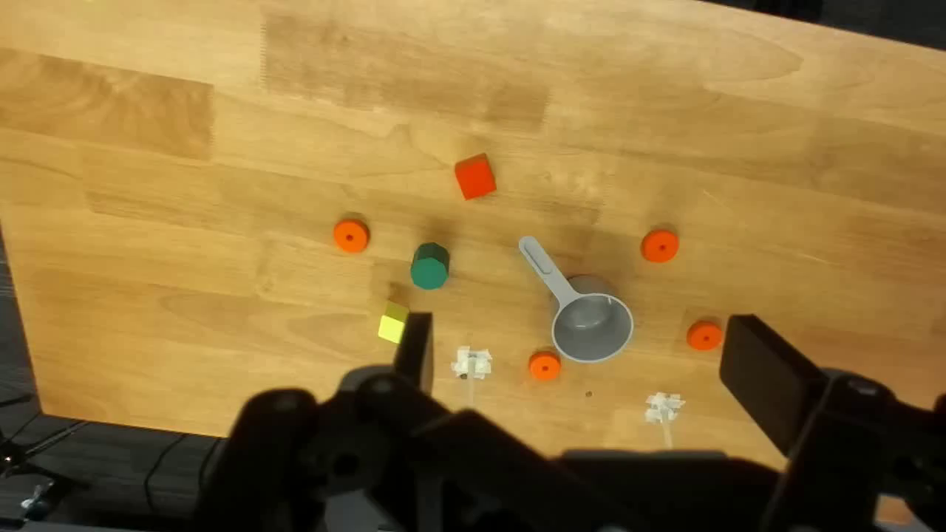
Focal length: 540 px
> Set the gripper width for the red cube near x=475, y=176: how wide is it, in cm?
roughly 4 cm
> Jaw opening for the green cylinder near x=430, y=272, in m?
roughly 0.04 m
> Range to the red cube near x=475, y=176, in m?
roughly 0.52 m
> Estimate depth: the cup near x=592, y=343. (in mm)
roughly 619 mm
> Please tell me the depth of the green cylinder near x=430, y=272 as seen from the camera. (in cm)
roughly 55 cm
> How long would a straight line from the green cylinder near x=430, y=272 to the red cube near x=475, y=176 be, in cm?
roughly 11 cm
